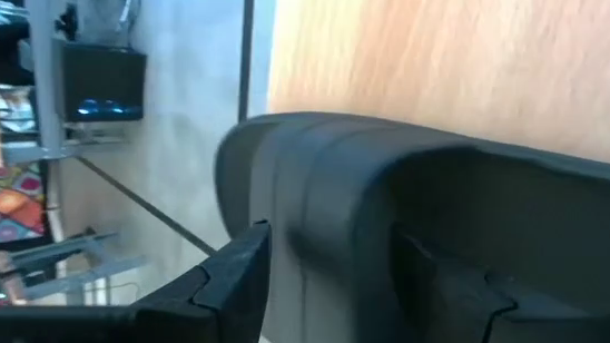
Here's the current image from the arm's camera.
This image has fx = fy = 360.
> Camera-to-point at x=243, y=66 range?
1.76 m
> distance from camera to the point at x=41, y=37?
2.21 m
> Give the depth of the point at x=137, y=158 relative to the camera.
2.67 m
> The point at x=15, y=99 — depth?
2.31 m
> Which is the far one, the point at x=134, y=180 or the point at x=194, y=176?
The point at x=134, y=180
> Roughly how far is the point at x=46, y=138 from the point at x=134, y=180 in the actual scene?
0.64 m
